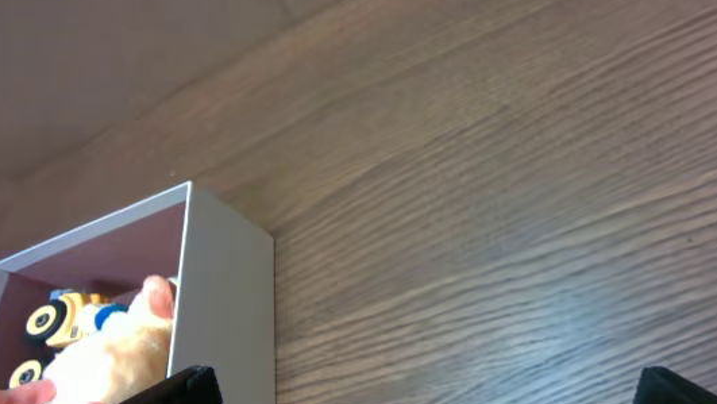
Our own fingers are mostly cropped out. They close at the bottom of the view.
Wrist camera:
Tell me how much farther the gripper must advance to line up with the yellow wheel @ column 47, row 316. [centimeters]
20.1
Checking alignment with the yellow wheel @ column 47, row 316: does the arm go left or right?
left
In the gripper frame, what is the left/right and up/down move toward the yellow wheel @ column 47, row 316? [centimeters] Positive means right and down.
[-28.7, 12.6]
